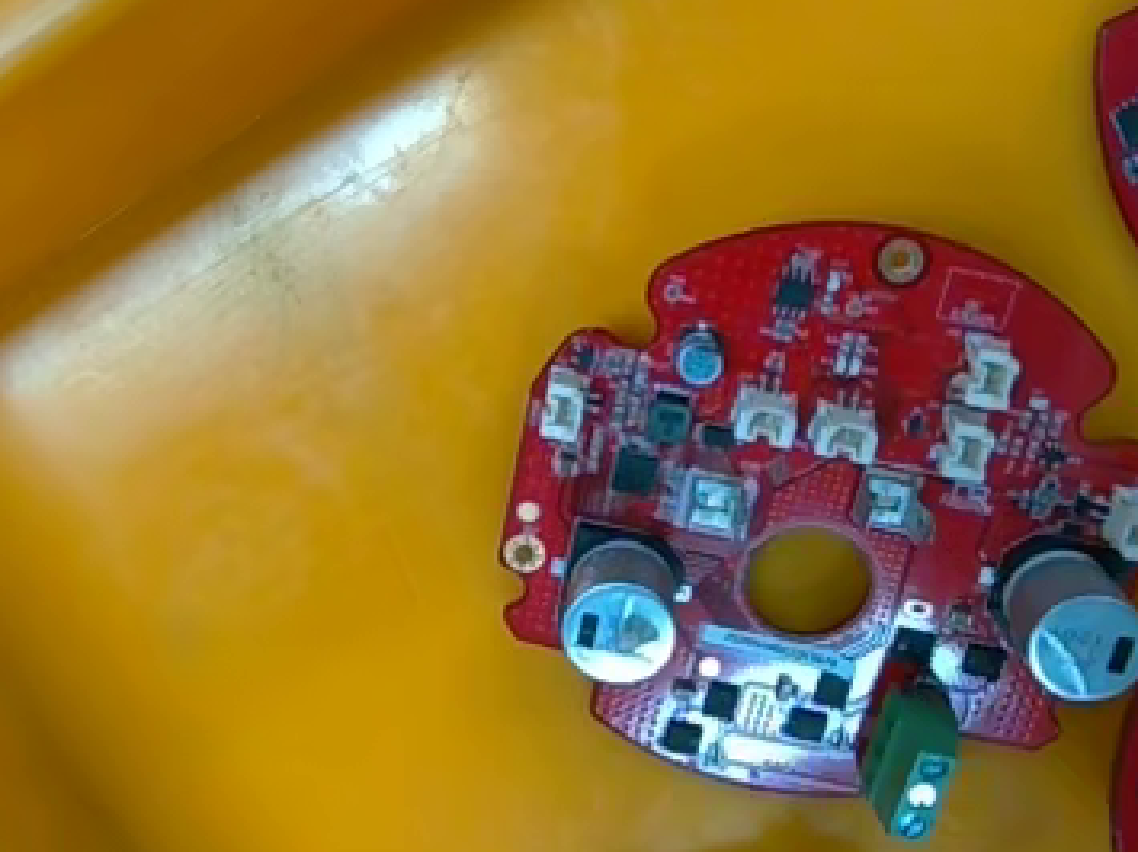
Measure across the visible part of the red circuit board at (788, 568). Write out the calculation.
Real size: about 8.9 cm
Opposite edges: (682, 761), (965, 251)
Apparent size = sqrt((965 - 682)^2 + (761 - 251)^2) = 583 px
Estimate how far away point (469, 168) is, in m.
0.188
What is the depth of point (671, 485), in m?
0.184
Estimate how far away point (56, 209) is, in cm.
17.4
